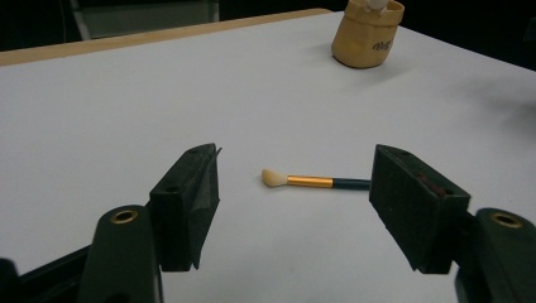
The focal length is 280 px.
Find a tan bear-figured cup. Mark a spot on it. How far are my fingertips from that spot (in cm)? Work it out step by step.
Where the fingertips would meet: pixel (291, 169), depth ≈ 11.4 cm
Tan bear-figured cup: pixel (362, 44), depth ≈ 36.7 cm
Ahead = object depth - fingertip depth = 36.7 - 11.4 = 25.3 cm
Right of the fingertips ≈ 11.6 cm
Down from the fingertips ≈ -15.1 cm
Straight-line distance = √(ahead² + right² + down²) = √(25.3² + 11.6² + (-15.1)²) = 31.7 cm
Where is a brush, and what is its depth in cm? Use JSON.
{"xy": [276, 179], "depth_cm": 21.2}
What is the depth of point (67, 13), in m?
1.394
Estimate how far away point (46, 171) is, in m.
0.203
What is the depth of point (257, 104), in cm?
30.1
